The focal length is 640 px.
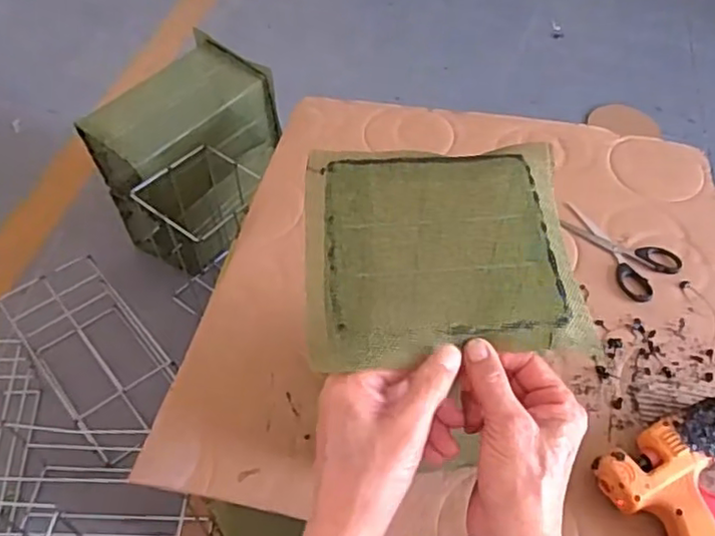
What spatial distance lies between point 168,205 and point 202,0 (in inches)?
31.70

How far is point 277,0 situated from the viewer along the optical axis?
5.293ft

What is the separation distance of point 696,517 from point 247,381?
16.32 inches

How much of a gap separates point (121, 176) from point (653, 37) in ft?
4.327

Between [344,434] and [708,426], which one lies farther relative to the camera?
[708,426]

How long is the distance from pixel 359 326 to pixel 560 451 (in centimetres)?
13.2

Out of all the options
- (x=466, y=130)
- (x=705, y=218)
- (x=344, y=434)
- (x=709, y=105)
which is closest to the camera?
(x=344, y=434)

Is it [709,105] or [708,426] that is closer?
[708,426]

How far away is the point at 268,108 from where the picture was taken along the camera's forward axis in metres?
1.049

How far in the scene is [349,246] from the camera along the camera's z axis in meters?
0.405

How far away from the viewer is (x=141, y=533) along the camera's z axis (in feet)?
2.739

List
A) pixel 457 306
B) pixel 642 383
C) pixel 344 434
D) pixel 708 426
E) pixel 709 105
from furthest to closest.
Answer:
pixel 709 105
pixel 642 383
pixel 708 426
pixel 457 306
pixel 344 434

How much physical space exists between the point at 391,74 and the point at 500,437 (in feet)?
4.162

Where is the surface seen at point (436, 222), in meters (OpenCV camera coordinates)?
(0.052, -0.029, 0.416)

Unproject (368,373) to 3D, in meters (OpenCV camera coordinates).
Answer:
(0.007, 0.059, 0.357)

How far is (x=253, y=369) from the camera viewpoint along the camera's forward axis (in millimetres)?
632

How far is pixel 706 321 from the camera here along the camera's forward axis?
64.5cm

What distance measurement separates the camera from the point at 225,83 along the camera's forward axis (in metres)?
1.022

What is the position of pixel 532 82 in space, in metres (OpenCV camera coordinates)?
(0.414, -0.437, 1.485)

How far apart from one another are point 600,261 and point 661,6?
131.6cm

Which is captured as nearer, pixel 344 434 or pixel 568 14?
pixel 344 434

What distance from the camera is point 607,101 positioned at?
144.3cm

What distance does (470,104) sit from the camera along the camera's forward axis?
1.452 m
